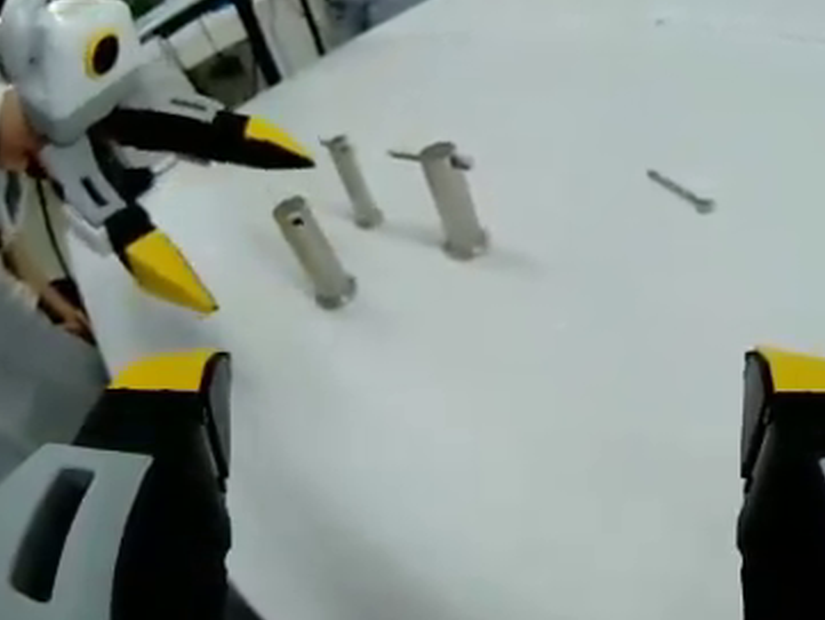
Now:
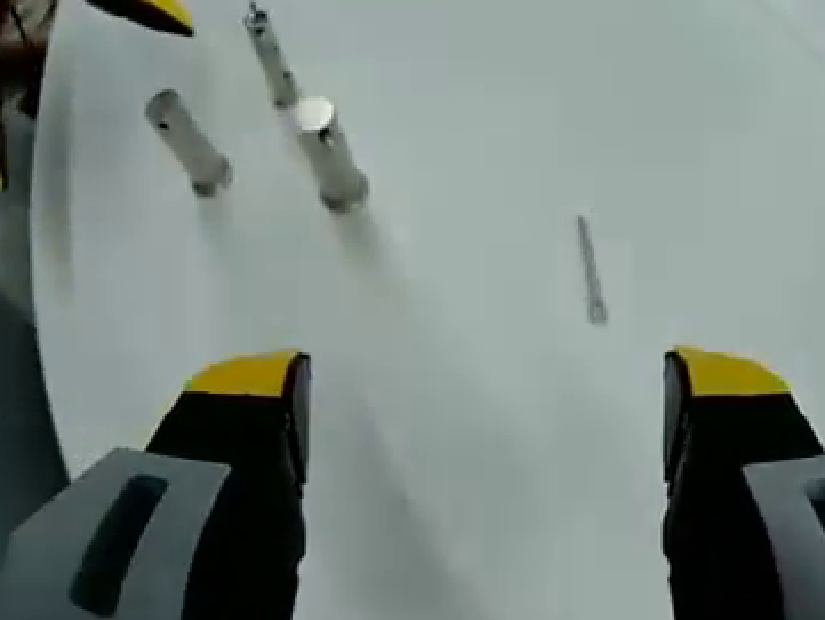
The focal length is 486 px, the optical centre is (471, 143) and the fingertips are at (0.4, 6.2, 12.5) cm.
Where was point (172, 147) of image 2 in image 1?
[301, 253]
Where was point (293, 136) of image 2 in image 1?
[396, 234]
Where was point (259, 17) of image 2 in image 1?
[337, 141]
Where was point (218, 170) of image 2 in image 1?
[343, 283]
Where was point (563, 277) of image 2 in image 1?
[666, 203]
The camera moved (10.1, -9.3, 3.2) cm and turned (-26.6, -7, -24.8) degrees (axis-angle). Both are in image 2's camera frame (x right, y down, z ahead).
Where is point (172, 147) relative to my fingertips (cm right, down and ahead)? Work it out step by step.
Match in image 1: (301, 253)
Lens distortion: too large to triangulate
Depth ≈ 20.7 cm
Right of the camera ≈ -14.8 cm
Down from the camera ≈ 0.2 cm
Offset = (right, down, depth) - fingertips = (-14.8, 0.2, 20.7) - (0.4, 6.2, 12.5) = (-15.2, -6.0, 8.2) cm
Is that point where the fingertips would close? no
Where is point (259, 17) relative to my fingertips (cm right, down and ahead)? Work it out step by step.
Match in image 1: (337, 141)
Lens distortion: too large to triangulate
Depth ≈ 23.0 cm
Right of the camera ≈ -11.1 cm
Down from the camera ≈ -6.6 cm
Offset = (right, down, depth) - fingertips = (-11.1, -6.6, 23.0) - (0.4, 6.2, 12.5) = (-11.5, -12.8, 10.5) cm
Is that point where the fingertips would close? no
